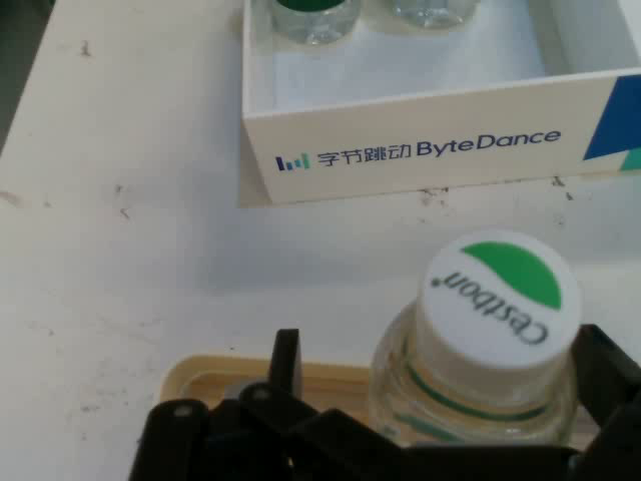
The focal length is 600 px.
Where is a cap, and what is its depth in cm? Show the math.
Location: (499, 303)
Edge pixels: (471, 391), (524, 236)
Size in pixels = √((524 − 471)² + (391 − 236)²) = 164 px
Physical size ≈ 3.4 cm
Depth = focal length × physical size / size in pixels = 600 × 3.4 / 164 = 12.4 cm
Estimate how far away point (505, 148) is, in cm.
32.7
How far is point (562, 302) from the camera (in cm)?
11.8
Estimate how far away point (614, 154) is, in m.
0.34
